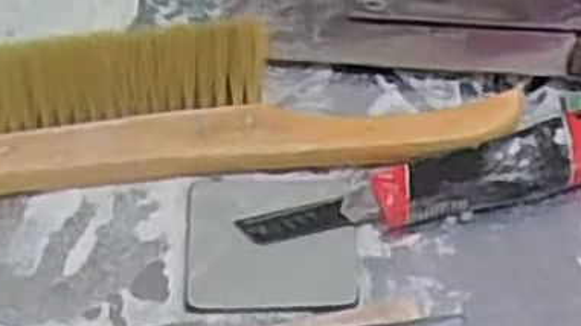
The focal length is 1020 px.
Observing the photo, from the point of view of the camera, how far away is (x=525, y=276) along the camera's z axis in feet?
1.672

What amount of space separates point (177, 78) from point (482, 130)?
0.169 meters

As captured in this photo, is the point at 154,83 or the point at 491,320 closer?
the point at 491,320

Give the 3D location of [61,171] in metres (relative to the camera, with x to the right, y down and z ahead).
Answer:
(-0.116, 0.004, 0.522)

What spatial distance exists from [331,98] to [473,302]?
0.150 metres

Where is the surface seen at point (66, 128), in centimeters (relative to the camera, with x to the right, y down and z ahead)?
(-11.5, -1.7, 52.8)

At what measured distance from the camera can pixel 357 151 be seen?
1.774ft

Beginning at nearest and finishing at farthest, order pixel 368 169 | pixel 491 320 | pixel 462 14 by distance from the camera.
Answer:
pixel 491 320, pixel 368 169, pixel 462 14

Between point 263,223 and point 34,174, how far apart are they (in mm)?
118

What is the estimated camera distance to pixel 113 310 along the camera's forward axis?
49.3 cm

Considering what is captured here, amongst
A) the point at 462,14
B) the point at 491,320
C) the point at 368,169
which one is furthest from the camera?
the point at 462,14

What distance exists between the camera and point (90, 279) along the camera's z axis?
504 millimetres

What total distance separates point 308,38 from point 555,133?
0.510 feet

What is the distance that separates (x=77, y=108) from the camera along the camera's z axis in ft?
1.812

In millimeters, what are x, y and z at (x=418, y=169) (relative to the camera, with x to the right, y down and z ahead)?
(66, 4, 529)

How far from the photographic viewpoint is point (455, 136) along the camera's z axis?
547mm

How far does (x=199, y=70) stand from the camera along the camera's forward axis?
1.858 feet

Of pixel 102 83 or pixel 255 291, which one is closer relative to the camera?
pixel 255 291

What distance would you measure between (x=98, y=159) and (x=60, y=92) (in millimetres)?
52

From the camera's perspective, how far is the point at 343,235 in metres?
0.519

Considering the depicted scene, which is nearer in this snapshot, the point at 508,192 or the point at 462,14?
the point at 508,192

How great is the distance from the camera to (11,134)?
0.528 meters

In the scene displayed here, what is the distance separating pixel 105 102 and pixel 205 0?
110 millimetres
